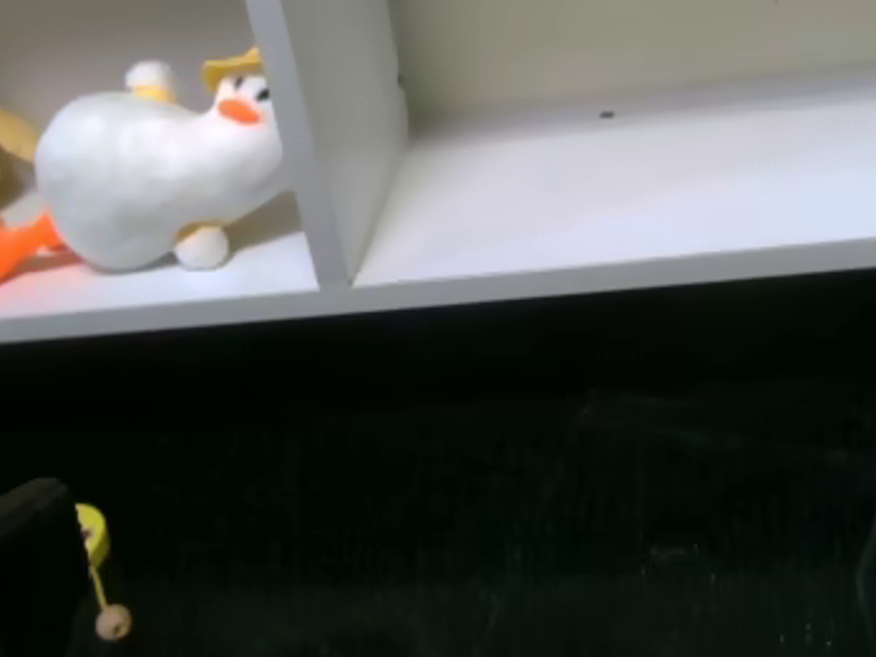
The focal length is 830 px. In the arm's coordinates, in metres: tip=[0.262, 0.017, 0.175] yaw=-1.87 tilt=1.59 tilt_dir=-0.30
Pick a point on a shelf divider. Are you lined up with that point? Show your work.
Shelf divider: pixel (303, 28)
Where the gripper would land if lowered vertically: below the image
Gap right in the image ≈ -0.063 m
Gap up in the image ≈ 0.219 m
Image right, in the arm's axes = (cos(yaw), sin(yaw)) = (cos(-1.87), sin(-1.87)) = (-0.295, -0.956)
Image up, in the arm's axes = (-sin(yaw), cos(yaw)) = (0.956, -0.295)
Move = gap right × image right + gap up × image up = -0.063 × (-0.295, -0.956) + 0.219 × (0.956, -0.295) = (0.228, -0.004) m
Target = tip + move = (0.262, 0.017) + (0.228, -0.004) = (0.490, 0.013) m
Distance to move = √(0.228² + (-0.004)²) = 0.228 m
Lined up (within 0.02 m)? 0.228 ≥ 0.02, so no
